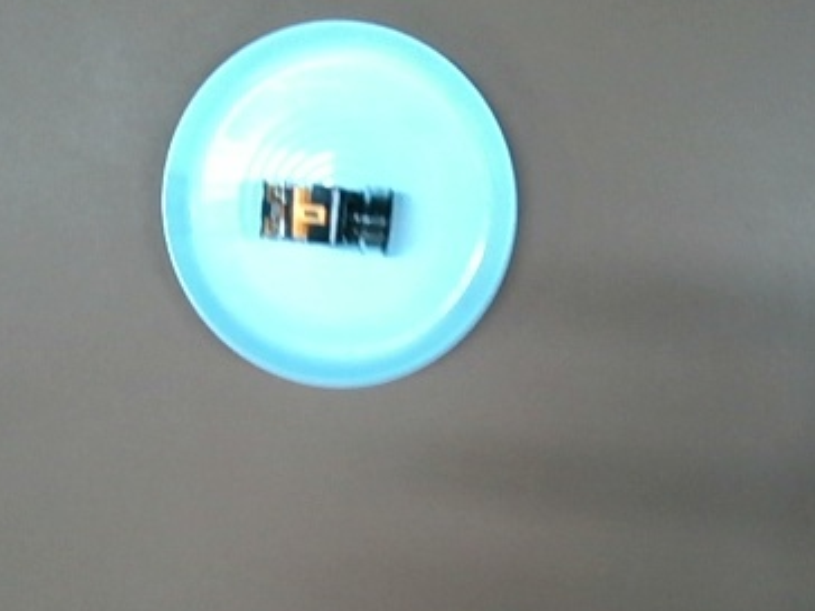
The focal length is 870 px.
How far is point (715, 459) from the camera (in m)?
0.49
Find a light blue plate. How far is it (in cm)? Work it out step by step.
Position in the image: (354, 106)
Endpoints: (340, 21), (340, 386)
Size in pixels = 386 − 21 = 365 px
Real size ≈ 18.8 cm
Depth = focal length × real size ÷ size in pixels = 870 × 18.8 ÷ 365 = 44.8 cm
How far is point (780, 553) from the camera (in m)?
0.51
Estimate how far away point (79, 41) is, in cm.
45.4
